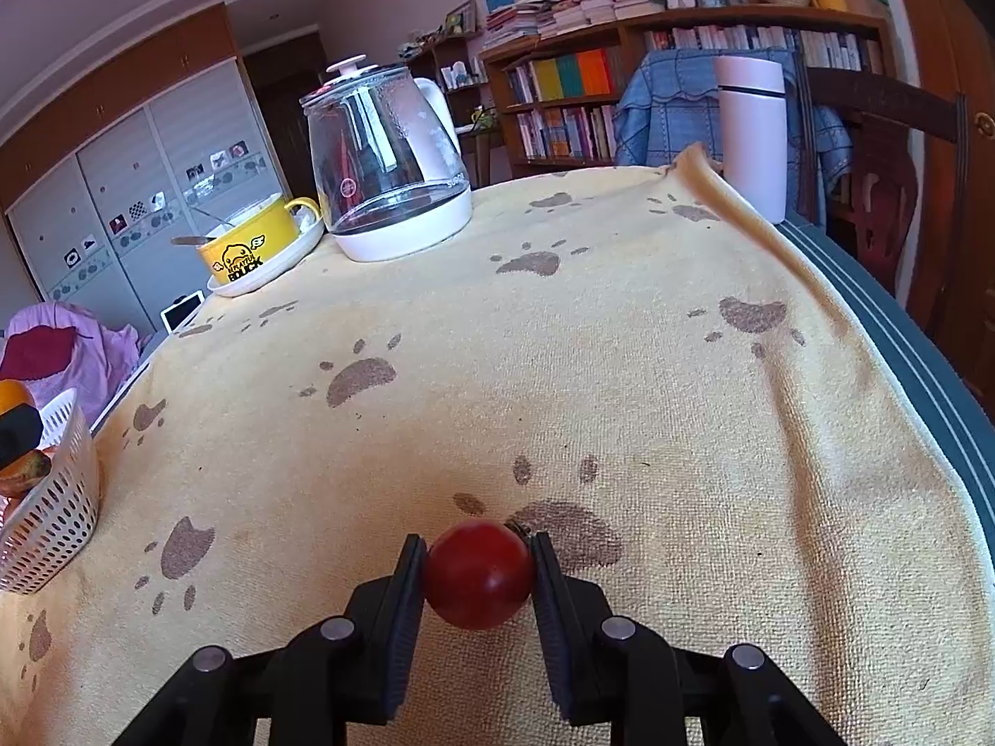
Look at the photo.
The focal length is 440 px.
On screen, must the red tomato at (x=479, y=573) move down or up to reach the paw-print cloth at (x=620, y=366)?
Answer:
up
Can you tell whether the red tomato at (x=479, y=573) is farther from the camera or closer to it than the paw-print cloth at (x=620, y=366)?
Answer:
closer
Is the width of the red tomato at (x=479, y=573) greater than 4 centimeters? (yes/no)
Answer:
No.
